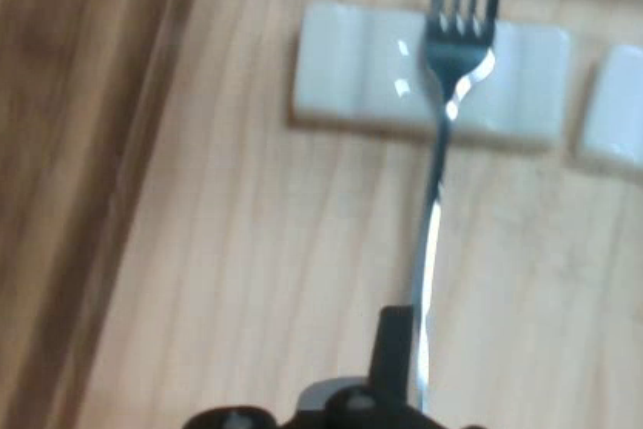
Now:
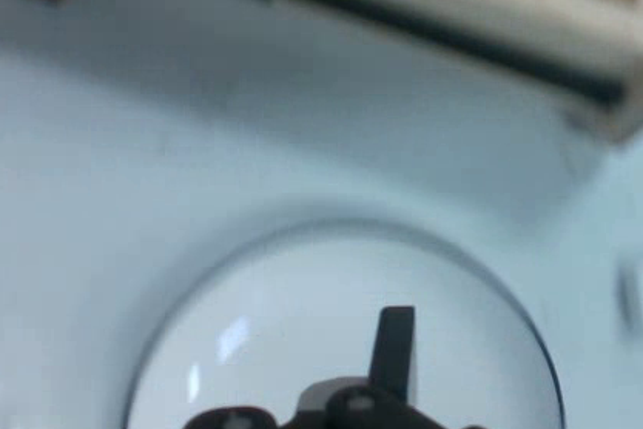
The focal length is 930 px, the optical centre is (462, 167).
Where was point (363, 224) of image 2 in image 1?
out of view
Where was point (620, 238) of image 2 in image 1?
out of view
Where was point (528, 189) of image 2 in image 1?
out of view
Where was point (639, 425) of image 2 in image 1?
out of view
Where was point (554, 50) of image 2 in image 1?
out of view
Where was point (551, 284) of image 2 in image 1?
out of view
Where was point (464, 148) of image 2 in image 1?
out of view
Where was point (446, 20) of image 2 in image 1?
out of view
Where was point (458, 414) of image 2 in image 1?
out of view
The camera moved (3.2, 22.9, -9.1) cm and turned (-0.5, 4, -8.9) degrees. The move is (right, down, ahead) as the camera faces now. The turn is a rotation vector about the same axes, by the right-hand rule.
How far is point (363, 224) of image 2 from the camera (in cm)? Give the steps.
Match in image 1: out of view, so can't triangulate
Estimated depth ≈ 42.6 cm
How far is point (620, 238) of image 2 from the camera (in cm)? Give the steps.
Match in image 1: out of view, so can't triangulate
Estimated depth ≈ 43.5 cm
